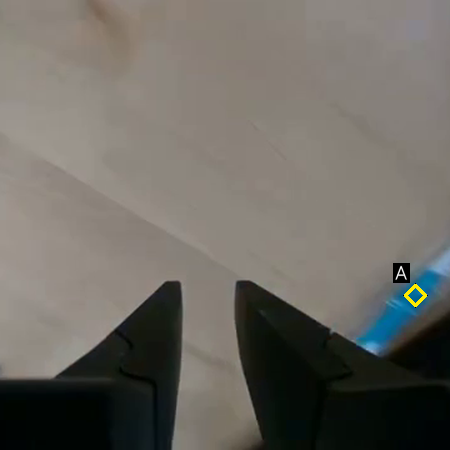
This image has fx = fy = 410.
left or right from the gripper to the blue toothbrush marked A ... right
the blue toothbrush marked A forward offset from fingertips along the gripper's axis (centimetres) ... 9.2
